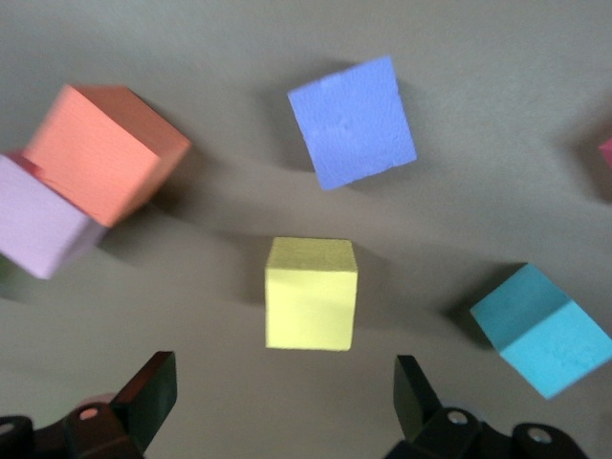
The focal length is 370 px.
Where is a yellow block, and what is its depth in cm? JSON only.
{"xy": [310, 293], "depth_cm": 24.2}
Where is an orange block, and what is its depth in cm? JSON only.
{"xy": [105, 154], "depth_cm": 21.4}
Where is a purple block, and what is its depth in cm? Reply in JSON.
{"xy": [40, 218], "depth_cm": 22.7}
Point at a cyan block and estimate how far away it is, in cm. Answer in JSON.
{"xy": [540, 330], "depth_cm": 25.4}
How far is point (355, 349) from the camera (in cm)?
33.3
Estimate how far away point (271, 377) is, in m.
0.346
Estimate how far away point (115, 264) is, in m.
0.308
